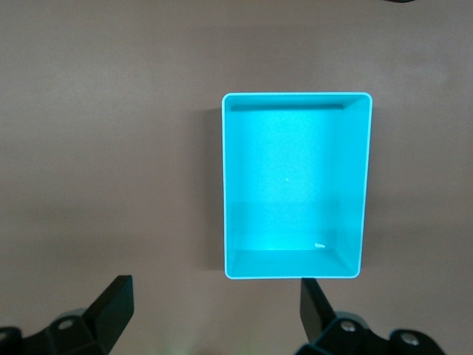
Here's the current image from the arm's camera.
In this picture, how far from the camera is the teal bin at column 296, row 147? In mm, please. About 558 millimetres
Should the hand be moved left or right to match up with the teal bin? Right
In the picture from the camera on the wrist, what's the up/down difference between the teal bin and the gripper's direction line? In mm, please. Up 74 millimetres
